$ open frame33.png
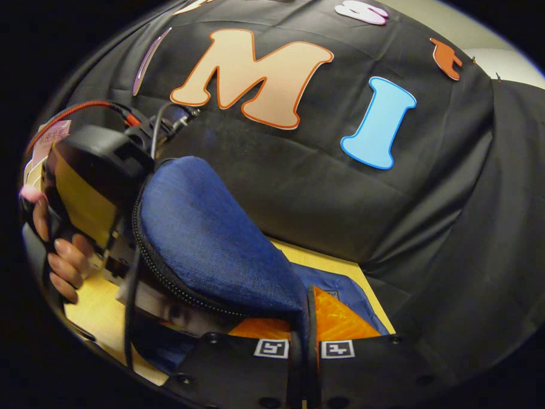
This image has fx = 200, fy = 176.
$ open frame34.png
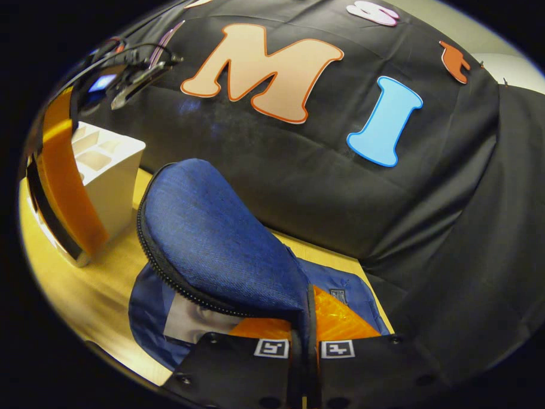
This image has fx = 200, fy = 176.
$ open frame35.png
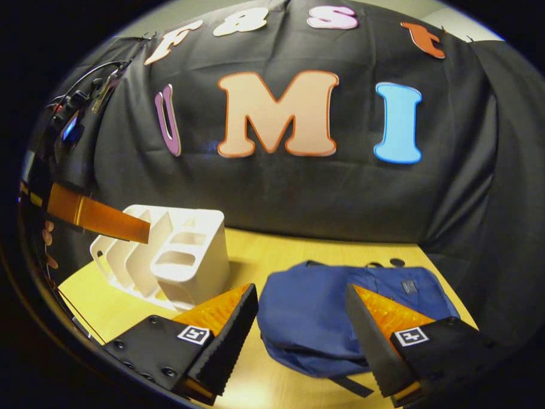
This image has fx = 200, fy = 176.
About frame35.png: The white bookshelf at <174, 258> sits 13 inches from the camera.
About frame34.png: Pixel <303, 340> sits 3 inches from the camera.
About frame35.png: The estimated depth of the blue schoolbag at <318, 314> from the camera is 10 inches.
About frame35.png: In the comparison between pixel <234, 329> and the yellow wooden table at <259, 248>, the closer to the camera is pixel <234, 329>.
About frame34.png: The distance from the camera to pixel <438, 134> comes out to 16 inches.
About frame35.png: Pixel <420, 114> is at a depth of 16 inches.
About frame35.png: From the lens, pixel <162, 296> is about 15 inches away.
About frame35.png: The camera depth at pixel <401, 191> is 20 inches.
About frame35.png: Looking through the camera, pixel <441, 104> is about 15 inches away.
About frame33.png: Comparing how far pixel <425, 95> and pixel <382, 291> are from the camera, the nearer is pixel <425, 95>.
